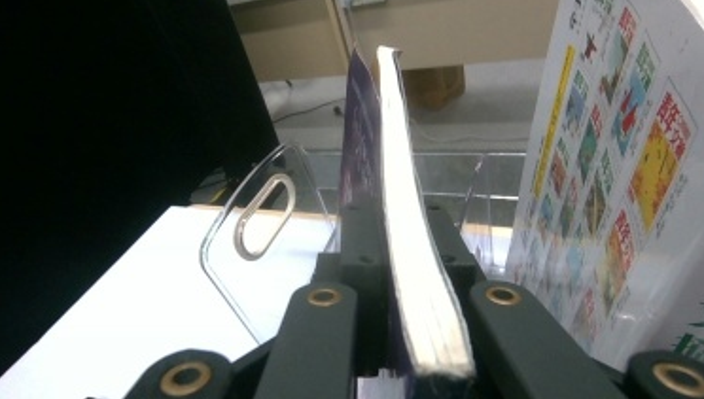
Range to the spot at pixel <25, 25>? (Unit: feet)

3.6 ft

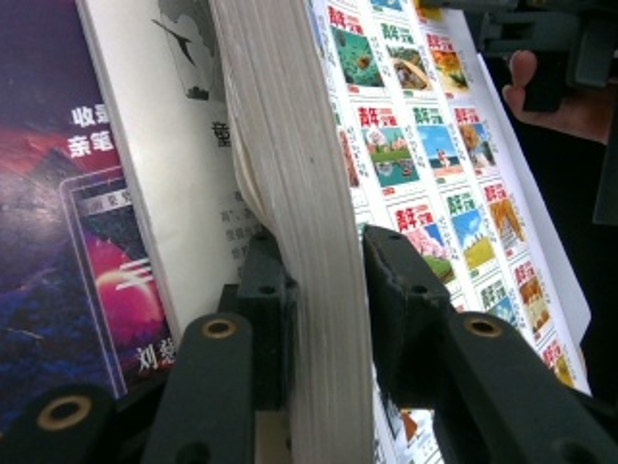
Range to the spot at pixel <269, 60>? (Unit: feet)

0.3 ft

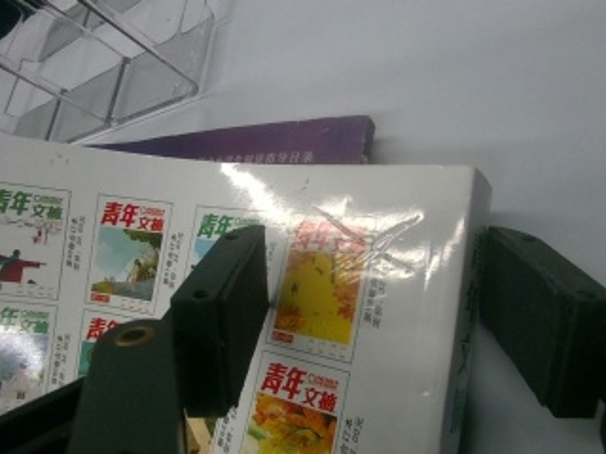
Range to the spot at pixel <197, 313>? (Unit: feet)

0.2 ft

